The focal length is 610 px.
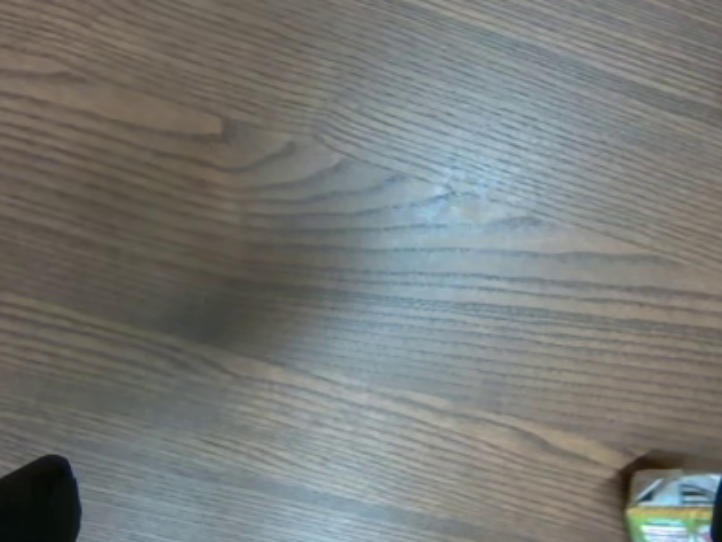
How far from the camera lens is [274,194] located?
1.110 ft

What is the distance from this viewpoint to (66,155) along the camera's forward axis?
12.82 inches

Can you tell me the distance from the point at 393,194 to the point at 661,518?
25.0 cm

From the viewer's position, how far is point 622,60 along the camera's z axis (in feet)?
1.14

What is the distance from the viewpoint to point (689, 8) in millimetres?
348

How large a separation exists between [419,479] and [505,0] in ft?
0.94

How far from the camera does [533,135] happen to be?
34.8cm

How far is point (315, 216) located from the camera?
34.2 centimetres

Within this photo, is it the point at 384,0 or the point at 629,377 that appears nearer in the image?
the point at 384,0

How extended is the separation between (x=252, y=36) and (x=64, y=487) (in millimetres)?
286

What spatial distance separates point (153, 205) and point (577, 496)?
31.2cm

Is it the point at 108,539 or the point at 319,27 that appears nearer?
the point at 319,27

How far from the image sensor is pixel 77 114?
12.74 inches

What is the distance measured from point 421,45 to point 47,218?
223 mm

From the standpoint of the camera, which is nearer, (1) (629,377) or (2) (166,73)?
(2) (166,73)

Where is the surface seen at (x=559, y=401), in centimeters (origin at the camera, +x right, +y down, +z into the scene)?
(12.4, 8.1, 37.0)

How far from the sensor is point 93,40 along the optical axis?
320 millimetres

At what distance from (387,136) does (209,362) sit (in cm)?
16.2

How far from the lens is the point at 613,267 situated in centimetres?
36.3

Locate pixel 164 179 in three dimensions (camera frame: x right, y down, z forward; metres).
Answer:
(-0.106, -0.049, 0.332)

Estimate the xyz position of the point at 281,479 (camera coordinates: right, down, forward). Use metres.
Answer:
(-0.046, 0.123, 0.358)
